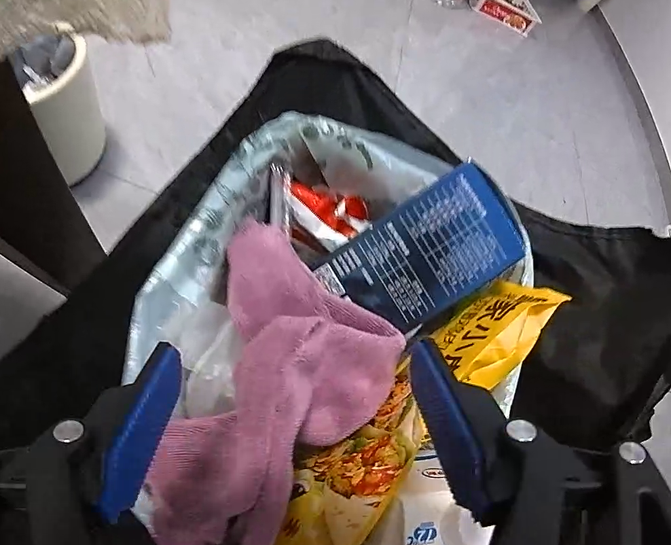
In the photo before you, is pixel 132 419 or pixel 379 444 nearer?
pixel 132 419

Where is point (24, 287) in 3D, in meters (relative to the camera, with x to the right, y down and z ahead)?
(-0.573, 0.039, 0.619)

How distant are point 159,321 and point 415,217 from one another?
13.7 centimetres

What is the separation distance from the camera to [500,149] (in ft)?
3.868

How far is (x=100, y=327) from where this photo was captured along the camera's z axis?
0.291m

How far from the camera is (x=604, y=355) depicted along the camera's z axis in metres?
0.298

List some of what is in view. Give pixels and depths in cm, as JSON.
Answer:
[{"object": "black fabric bag", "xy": [610, 300], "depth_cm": 31.3}]

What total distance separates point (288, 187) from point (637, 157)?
82.95 inches

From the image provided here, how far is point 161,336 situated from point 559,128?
64.09 inches

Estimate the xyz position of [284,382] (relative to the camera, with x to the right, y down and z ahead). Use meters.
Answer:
(-0.020, 0.045, 0.167)

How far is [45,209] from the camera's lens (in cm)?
26.3

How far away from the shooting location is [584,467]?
6.7 centimetres

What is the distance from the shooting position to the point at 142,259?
33.4cm

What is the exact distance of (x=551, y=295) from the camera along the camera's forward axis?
199mm

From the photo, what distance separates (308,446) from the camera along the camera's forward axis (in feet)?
0.632

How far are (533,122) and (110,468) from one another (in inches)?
61.56

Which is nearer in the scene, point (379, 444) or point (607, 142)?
point (379, 444)

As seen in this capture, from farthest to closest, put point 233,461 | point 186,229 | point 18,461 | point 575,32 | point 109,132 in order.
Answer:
point 575,32, point 109,132, point 186,229, point 233,461, point 18,461
